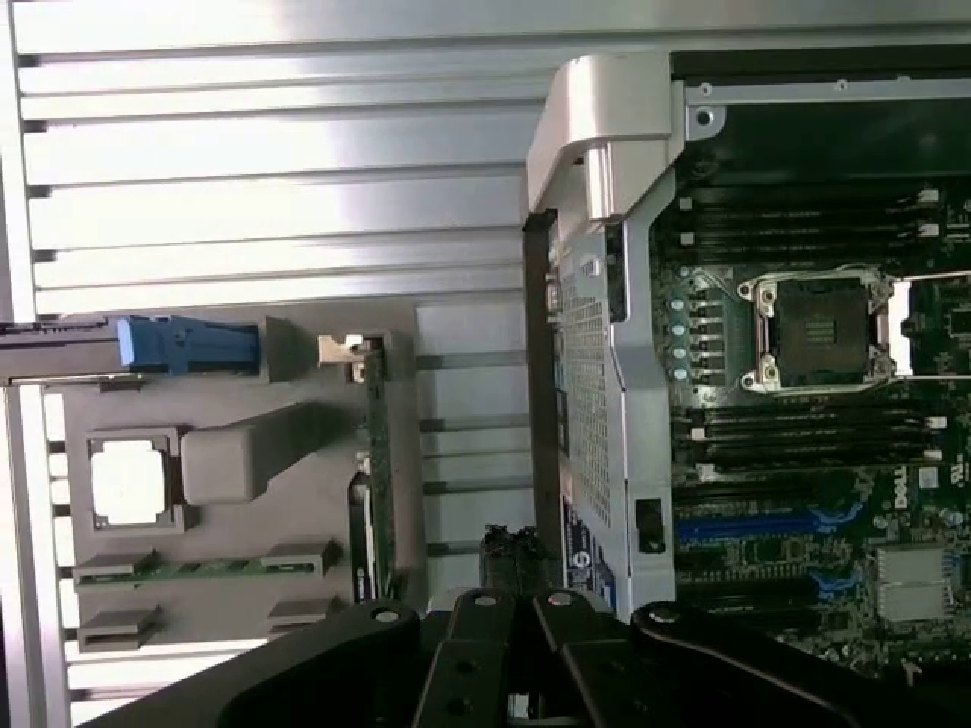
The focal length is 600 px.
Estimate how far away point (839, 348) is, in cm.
36.4
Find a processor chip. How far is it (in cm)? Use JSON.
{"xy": [821, 314], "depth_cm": 36.3}
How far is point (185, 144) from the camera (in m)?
0.369
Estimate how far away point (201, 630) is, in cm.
37.1
